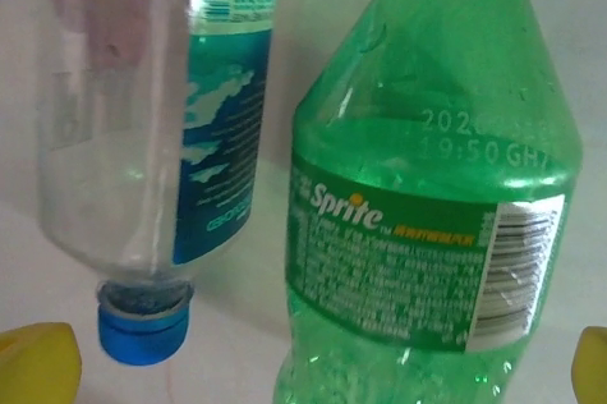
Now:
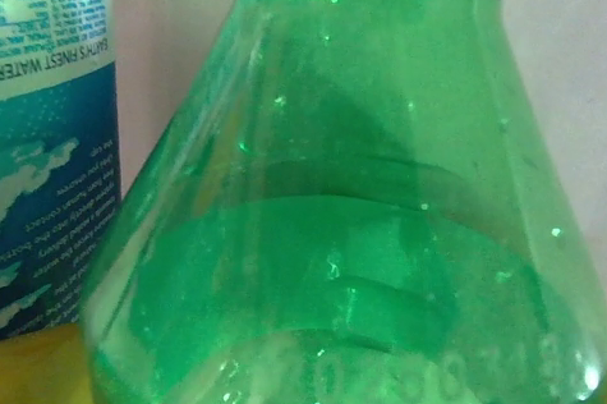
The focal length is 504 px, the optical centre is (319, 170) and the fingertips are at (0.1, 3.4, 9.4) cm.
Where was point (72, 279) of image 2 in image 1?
[238, 165]
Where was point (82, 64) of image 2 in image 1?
[263, 23]
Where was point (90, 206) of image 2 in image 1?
[251, 120]
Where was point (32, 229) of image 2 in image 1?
[228, 121]
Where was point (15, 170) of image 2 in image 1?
[229, 79]
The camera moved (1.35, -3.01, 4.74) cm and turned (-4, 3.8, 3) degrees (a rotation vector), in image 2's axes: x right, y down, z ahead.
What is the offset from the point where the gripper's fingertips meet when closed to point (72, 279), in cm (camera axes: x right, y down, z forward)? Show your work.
In image 1: (238, 165)
Lens distortion: small
Corrected for the turn = (238, 165) rotated by (4, -3.8, -3) degrees = (202, 135)
Disparity in y = 135 - 279 = -144 px
Pixels from centre = 135 - 170 = -35 px
Depth = (focal length * move down - pixels from centre * move ahead) / disparity = (504 * (-3.01) - (-35) * 4.74) / (-144) = (-1517.04 - (-165.9)) / (-144) = -1351.14 / (-144) = 9.4 cm
Right of the camera = (x - centre x) * depth / focal length = (72 - 319) * 9.4 / 504 = -4.6 cm
Down from the camera = (y - centre y) * depth / focal length = (279 - 170) * 9.4 / 504 = 2.0 cm
From the fingertips = (right, down, depth) - fingertips = (-4.6, 2.0, 9.4) - (0.1, 3.4, 9.4) = (-4.7, -1.4, 0.0) cm
Between the fingers? maybe
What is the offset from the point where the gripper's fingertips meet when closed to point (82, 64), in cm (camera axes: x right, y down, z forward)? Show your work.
In image 1: (263, 23)
Lens distortion: small
Corrected for the turn = (263, 23) rotated by (4, -3.8, -3) degrees = (218, -14)
Disparity in x = 218 - 82 = 136 px
Pixels from centre = 218 - 319 = -101 px
Depth = (focal length * move right - pixels from centre * move ahead) / disparity = (504 * 1.35 - (-101) * 4.74) / 136 = (680.4 - (-478.74)) / 136 = 1159.14 / 136 = 8.5 cm
Right of the camera = (x - centre x) * depth / focal length = (82 - 319) * 8.5 / 504 = -4.0 cm
Down from the camera = (y - centre y) * depth / focal length = (64 - 170) * 8.5 / 504 = -1.8 cm
From the fingertips = (right, down, depth) - fingertips = (-4.0, -1.8, 8.5) - (0.1, 3.4, 9.4) = (-4.1, -5.2, -0.9) cm
Between the fingers? no
